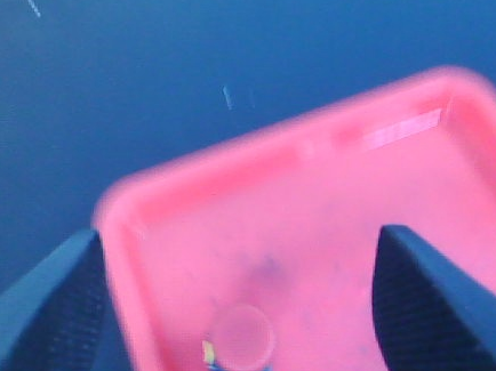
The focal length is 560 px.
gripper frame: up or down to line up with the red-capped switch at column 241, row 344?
down

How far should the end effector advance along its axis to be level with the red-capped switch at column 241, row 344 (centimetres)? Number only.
15.7

